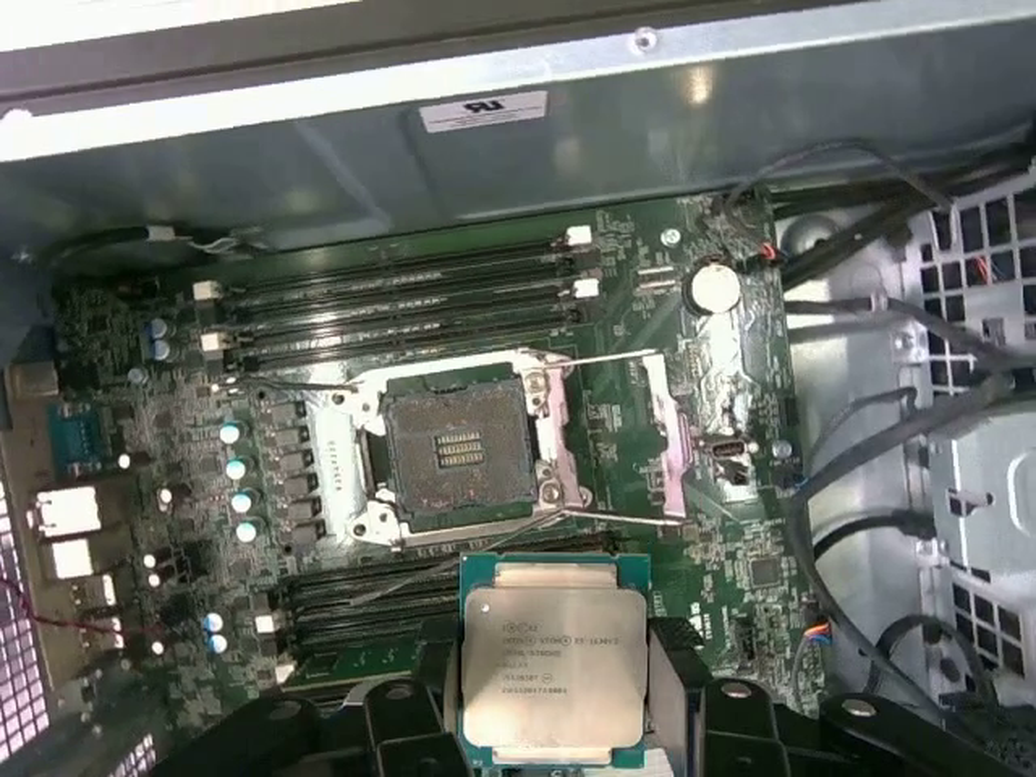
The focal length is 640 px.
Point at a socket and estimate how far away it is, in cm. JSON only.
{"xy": [460, 441], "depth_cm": 27.0}
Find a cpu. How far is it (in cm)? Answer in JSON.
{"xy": [552, 658], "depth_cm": 14.6}
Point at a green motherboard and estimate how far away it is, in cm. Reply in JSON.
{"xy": [196, 405], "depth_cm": 27.0}
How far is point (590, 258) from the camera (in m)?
0.25
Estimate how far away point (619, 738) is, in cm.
14.6
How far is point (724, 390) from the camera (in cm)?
27.3
